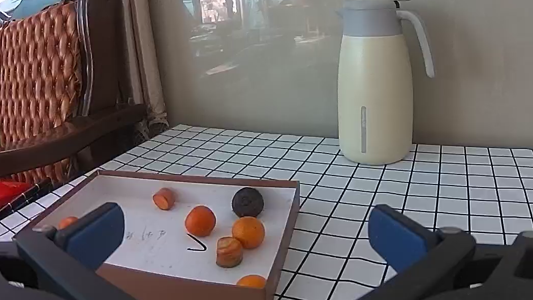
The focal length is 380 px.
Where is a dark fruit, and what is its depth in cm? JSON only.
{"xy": [246, 202], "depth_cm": 49.7}
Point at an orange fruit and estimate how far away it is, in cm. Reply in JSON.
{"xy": [246, 230], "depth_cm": 43.3}
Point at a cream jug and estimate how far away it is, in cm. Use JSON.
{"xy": [373, 60], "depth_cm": 57.2}
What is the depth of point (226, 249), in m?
0.408
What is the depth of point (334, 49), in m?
0.735
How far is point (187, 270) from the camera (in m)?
0.410
